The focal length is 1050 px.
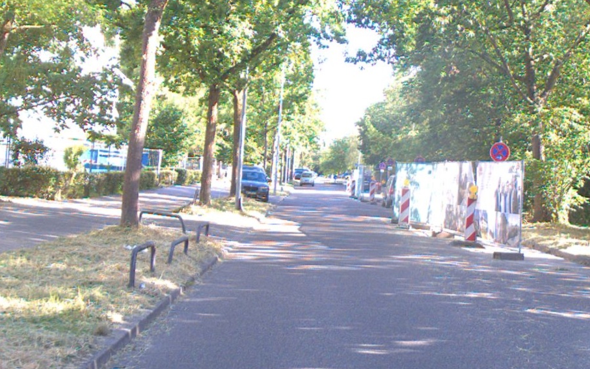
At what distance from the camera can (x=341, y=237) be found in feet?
86.0

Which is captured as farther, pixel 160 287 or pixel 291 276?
pixel 291 276

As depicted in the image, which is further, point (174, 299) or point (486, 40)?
point (486, 40)

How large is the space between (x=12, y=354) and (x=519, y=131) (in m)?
35.4

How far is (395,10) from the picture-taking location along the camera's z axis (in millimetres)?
32085

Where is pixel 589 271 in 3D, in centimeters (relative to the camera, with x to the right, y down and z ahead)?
(543, 153, 1946)

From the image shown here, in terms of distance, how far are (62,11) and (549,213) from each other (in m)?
17.5

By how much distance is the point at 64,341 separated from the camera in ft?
26.4

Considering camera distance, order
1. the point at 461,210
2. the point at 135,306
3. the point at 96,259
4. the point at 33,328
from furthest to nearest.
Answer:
the point at 461,210 → the point at 96,259 → the point at 135,306 → the point at 33,328

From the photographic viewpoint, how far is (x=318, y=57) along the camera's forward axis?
1649 inches

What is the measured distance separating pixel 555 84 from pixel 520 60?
3.48 m

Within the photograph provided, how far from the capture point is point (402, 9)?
31.2 metres

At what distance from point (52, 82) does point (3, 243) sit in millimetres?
21546

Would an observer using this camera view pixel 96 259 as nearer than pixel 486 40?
Yes

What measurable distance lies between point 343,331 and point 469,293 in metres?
4.07

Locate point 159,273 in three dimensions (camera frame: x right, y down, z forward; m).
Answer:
(-1.70, 1.07, 13.17)

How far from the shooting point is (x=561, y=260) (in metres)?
22.0

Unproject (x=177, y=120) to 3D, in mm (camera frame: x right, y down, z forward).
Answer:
(-7486, -3909, 66800)

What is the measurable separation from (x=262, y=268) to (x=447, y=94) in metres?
32.7

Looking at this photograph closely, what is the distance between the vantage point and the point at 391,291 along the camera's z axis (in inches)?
549

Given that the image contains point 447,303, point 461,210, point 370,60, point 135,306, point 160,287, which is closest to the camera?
point 135,306

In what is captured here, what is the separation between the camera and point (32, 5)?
24.9 meters

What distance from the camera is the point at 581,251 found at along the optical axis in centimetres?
2347
